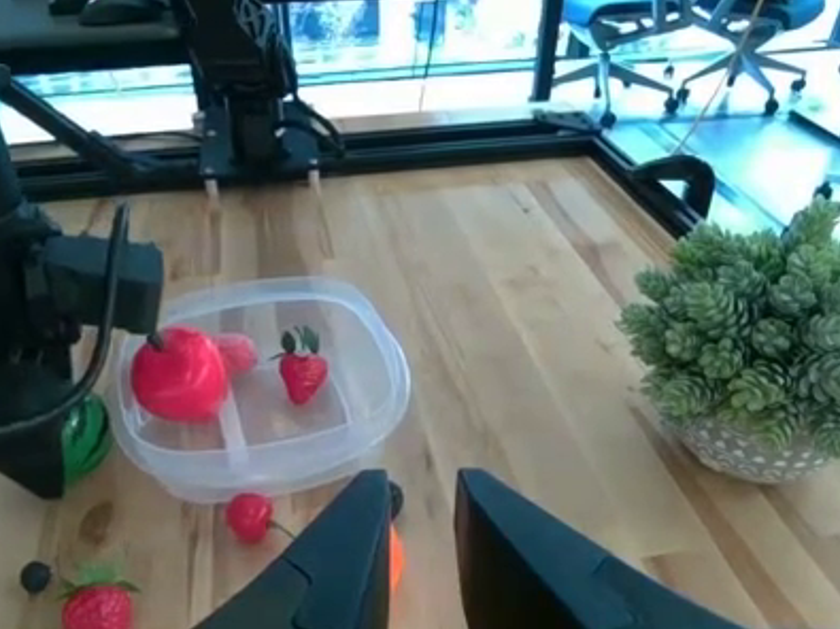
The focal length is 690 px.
If the camera pans steadily, which direction, left or right, makes the tupperware drop out of view soonest?
(a) left (b) right
(b) right
Is the red ball's pixel x-coordinate greater than half the image width?
(a) no (b) yes
(a) no
